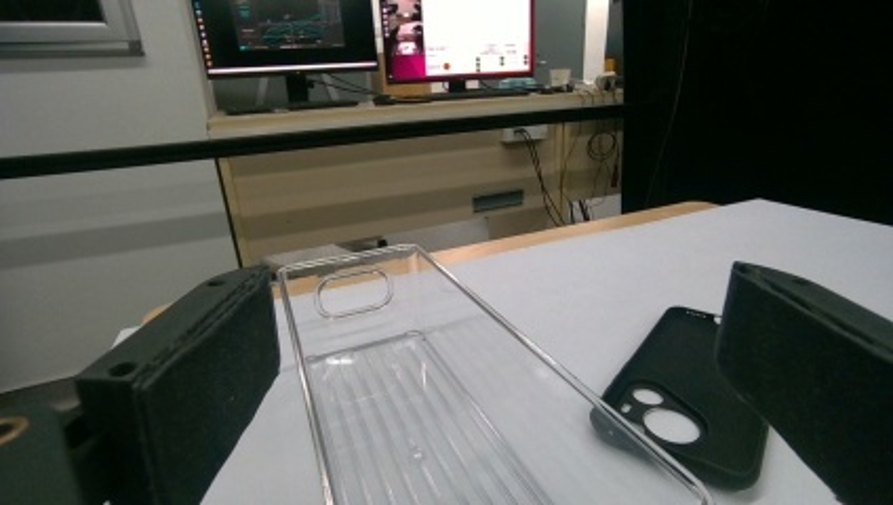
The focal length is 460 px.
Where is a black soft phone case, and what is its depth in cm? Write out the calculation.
Pixel: (670, 369)
Edges: (642, 344), (763, 442)
Span in pixels = √((763 − 642)² + (442 − 344)²) = 156 px
Actual span ≈ 9.4 cm
Depth = focal length × actual span / span in pixels = 460 × 9.4 / 156 = 27.7 cm
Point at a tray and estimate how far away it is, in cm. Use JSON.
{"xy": [447, 411], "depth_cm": 27.3}
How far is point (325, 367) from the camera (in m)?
0.32
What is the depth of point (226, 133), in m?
1.27
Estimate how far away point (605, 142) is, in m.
1.77
